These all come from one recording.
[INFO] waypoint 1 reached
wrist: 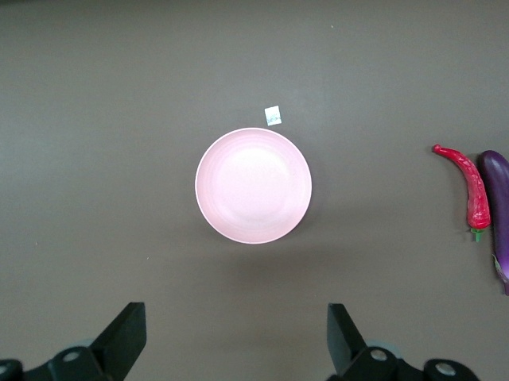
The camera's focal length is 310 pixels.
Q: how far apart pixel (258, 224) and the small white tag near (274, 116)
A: 18.8 centimetres.
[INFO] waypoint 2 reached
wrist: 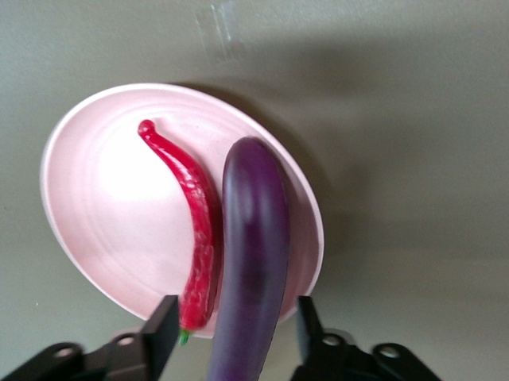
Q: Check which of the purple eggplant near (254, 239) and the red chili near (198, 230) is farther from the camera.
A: The red chili.
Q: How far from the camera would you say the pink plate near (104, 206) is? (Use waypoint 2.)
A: 23.5 centimetres.
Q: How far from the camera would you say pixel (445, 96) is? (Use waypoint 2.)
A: 16.2 centimetres.
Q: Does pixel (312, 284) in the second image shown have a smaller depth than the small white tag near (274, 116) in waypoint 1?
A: Yep.
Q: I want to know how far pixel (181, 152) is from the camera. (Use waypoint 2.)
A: 19.3 centimetres.
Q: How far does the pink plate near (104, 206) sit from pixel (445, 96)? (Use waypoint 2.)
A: 23.6 centimetres.
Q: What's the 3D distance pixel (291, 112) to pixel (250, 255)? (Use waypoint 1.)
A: 26.3 centimetres.
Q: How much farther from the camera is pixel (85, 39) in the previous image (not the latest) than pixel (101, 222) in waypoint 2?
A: 30.5 centimetres.
